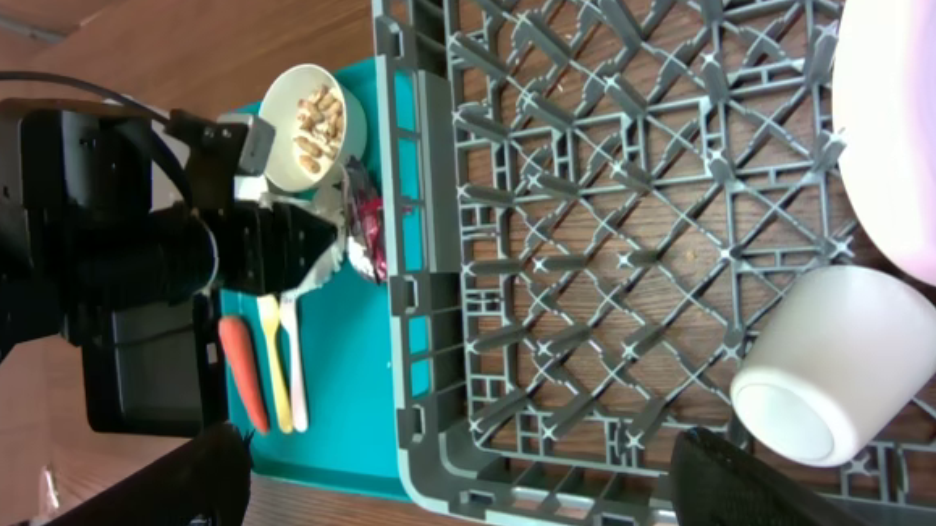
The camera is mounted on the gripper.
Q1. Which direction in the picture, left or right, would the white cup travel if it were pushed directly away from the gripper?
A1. Right.

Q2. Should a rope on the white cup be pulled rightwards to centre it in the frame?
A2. No.

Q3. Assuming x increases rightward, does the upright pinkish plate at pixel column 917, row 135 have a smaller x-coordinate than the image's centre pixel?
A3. No.

